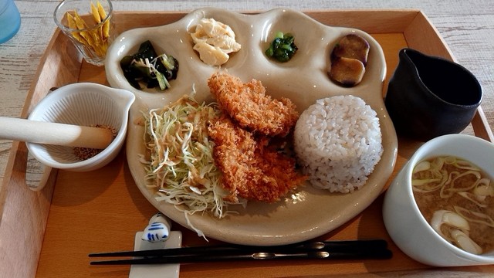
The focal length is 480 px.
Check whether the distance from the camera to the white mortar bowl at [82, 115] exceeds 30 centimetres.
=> Yes
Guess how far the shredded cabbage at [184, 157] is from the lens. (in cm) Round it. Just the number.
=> 38
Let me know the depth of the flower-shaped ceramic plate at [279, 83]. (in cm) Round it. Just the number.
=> 43
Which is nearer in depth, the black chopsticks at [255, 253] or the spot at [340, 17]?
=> black chopsticks at [255, 253]
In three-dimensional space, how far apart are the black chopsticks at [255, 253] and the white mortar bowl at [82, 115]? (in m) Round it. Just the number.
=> 0.19
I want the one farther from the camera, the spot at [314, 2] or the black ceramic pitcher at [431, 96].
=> spot at [314, 2]
